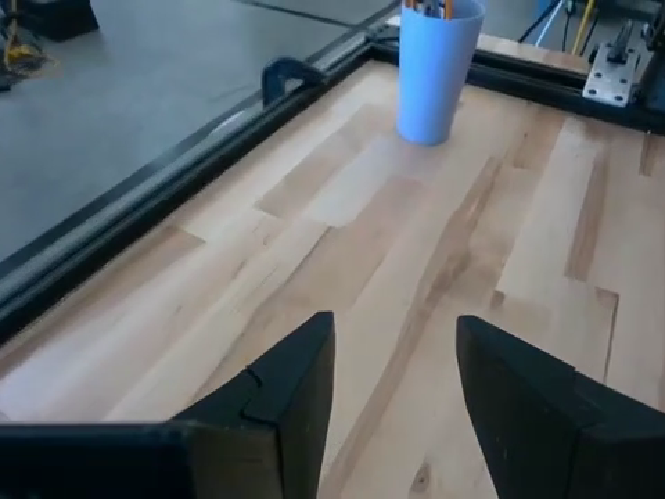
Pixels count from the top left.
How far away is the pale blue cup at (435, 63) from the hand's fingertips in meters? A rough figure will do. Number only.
0.37
